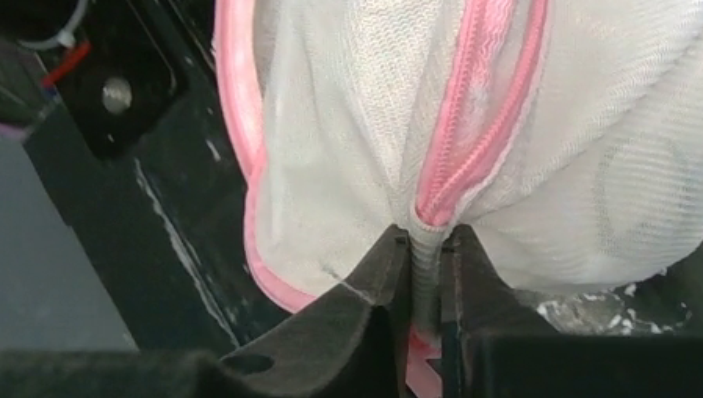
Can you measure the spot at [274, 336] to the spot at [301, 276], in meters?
0.091 m
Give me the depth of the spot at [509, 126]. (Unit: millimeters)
129 mm
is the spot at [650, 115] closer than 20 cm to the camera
yes
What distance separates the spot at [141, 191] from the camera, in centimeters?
39.0 cm
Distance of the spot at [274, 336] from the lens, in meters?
0.088 m
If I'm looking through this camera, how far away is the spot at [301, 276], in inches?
7.1 in
